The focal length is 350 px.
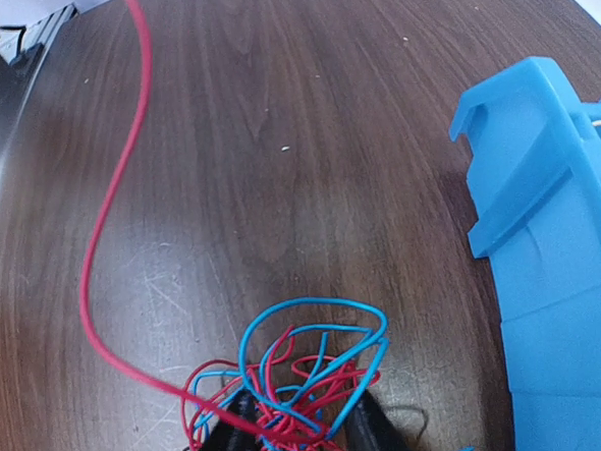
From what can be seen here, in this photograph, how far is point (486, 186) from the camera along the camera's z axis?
16.9 centimetres

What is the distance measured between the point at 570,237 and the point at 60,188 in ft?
1.07

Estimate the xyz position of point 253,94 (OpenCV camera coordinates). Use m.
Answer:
(-0.036, -0.099, 0.247)

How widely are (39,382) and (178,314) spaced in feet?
0.41

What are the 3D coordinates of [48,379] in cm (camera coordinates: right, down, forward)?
(-17.1, 10.5, 17.5)

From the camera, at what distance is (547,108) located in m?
0.09

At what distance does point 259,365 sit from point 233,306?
36mm

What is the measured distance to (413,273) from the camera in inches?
7.13

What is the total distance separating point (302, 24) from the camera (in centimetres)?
27.9

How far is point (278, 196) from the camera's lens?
0.685 feet

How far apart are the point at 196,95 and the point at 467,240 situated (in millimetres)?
224

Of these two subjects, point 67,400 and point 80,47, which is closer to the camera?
point 67,400

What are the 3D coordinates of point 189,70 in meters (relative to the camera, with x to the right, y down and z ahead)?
(-0.096, -0.134, 0.270)

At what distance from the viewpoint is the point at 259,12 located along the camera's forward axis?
295mm

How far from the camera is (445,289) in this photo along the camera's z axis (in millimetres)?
175

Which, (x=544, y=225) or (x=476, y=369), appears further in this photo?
(x=476, y=369)

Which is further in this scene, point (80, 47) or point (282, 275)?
point (80, 47)

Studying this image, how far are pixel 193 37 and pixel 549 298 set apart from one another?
1.138ft

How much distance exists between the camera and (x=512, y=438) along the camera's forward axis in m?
0.14

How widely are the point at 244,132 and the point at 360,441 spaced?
0.668ft

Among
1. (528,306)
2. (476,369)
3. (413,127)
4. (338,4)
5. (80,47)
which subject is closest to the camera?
(528,306)

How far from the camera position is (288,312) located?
0.18m

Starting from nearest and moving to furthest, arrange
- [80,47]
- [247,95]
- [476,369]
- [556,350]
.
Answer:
[556,350] → [476,369] → [247,95] → [80,47]
